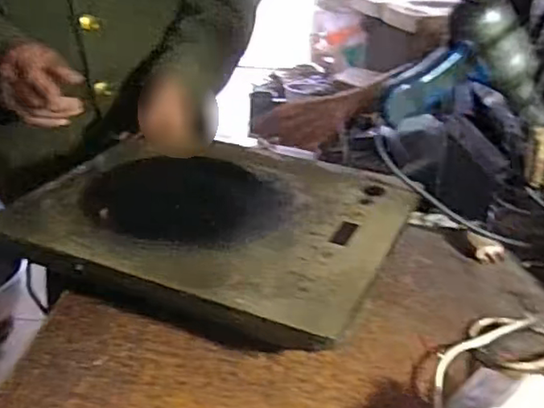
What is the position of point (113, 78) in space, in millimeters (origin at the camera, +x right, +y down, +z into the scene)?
(-226, -179, 869)

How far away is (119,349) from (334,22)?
2360 mm

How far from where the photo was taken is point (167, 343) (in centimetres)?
49.5

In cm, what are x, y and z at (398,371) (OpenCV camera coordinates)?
(10.0, 13.2, 48.9)

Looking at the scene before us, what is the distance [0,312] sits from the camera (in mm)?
1634

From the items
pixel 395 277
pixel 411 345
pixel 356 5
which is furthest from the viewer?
pixel 356 5

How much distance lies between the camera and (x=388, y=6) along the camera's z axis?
7.080ft

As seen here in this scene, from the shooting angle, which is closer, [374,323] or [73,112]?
[374,323]

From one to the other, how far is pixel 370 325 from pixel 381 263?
0.06 meters

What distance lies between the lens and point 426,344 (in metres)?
0.51

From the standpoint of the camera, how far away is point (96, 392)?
0.45 m

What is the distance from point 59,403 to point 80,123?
0.48 metres

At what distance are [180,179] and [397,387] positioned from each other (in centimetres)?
30.3

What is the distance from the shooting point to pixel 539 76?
0.63 m

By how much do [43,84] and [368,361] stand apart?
419 mm

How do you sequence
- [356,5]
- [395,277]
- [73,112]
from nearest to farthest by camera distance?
[395,277] < [73,112] < [356,5]

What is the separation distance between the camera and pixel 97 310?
0.52 meters

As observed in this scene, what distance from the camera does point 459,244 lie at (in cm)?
63.6

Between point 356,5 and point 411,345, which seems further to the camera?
point 356,5

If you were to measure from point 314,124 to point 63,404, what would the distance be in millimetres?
1871

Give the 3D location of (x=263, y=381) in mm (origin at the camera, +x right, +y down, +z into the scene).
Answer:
(-6, 135, 471)

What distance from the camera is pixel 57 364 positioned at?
18.61 inches

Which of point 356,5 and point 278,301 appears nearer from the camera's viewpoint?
point 278,301
